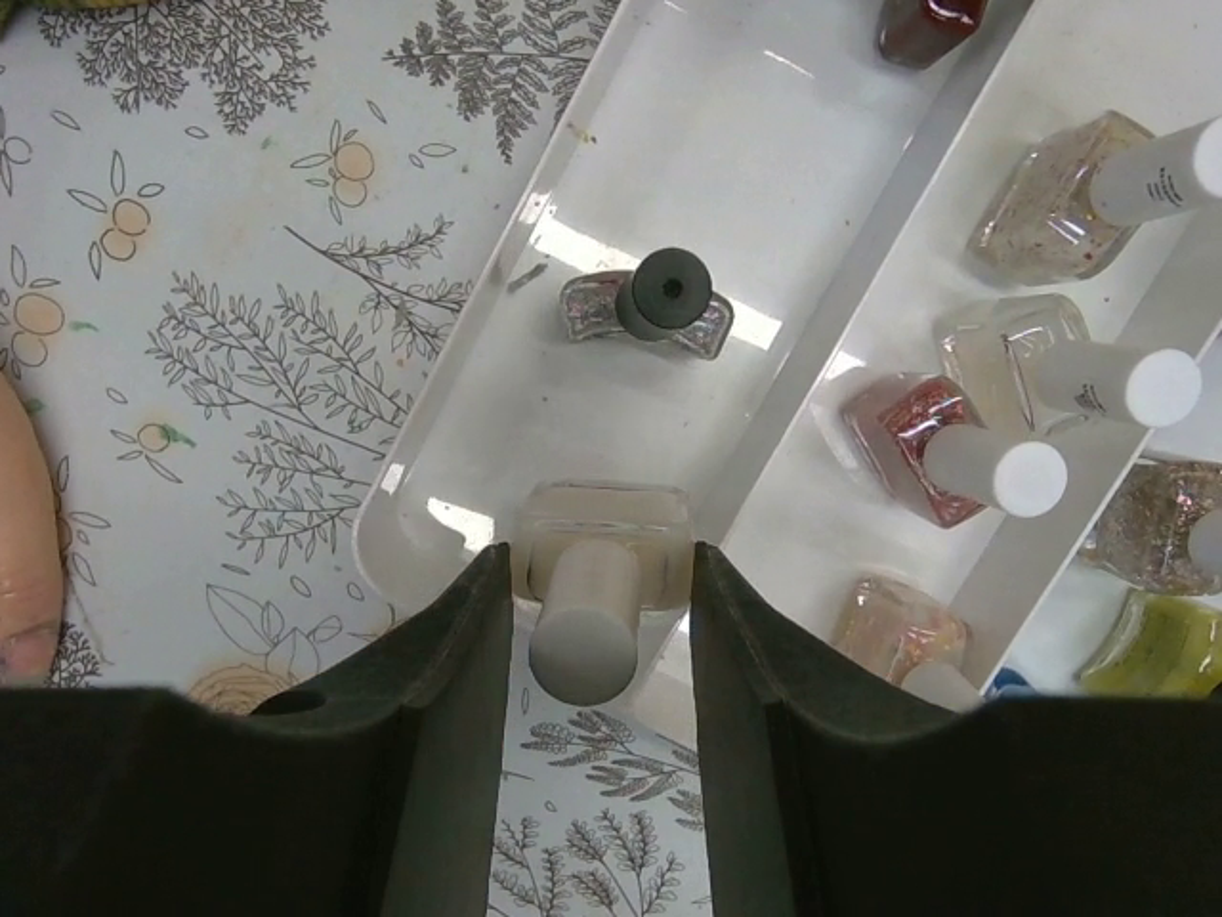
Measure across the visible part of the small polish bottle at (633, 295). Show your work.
Actual span ≈ 3.9 cm
Opposite edges: (563, 286), (731, 309)
Span in pixels = √((731 - 563)² + (309 - 286)²) = 170 px
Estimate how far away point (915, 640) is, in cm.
18.4
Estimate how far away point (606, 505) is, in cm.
15.3
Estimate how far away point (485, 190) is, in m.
0.20
